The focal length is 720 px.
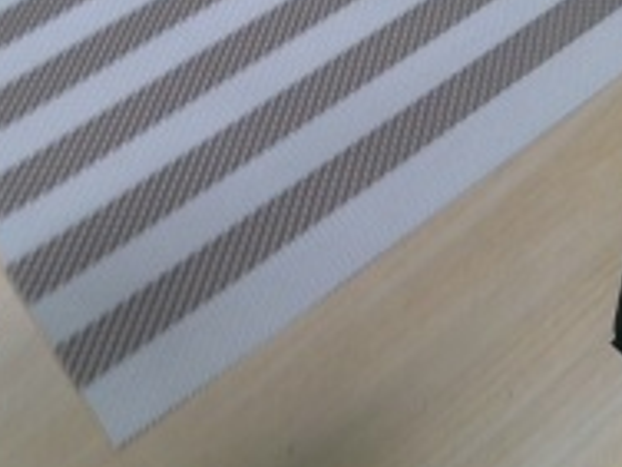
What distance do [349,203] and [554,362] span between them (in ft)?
0.184

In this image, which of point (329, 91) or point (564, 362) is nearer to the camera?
point (564, 362)

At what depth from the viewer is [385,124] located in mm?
182

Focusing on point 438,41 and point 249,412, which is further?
point 438,41

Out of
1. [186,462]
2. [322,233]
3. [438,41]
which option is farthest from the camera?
[438,41]

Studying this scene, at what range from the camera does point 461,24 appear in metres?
0.194

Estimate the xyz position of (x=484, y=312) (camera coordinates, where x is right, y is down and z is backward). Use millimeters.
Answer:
(38, 17, -166)

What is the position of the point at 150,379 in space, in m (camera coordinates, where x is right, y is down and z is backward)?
(-0.035, 0.031, -0.155)

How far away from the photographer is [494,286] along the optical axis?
16.8 centimetres

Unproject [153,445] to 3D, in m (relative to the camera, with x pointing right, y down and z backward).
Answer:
(-0.033, 0.044, -0.151)

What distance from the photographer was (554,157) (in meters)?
0.182

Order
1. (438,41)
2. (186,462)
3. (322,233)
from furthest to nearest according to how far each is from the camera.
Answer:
(438,41), (322,233), (186,462)

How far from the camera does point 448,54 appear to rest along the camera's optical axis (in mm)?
191

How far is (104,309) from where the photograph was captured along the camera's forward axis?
160 millimetres

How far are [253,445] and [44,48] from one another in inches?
4.53

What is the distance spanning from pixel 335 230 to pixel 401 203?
1.7 centimetres

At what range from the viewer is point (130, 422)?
0.152 metres

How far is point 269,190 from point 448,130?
0.156 feet

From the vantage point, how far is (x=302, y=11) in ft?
0.633

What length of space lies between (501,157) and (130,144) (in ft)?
0.300

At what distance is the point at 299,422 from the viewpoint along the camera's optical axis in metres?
0.155
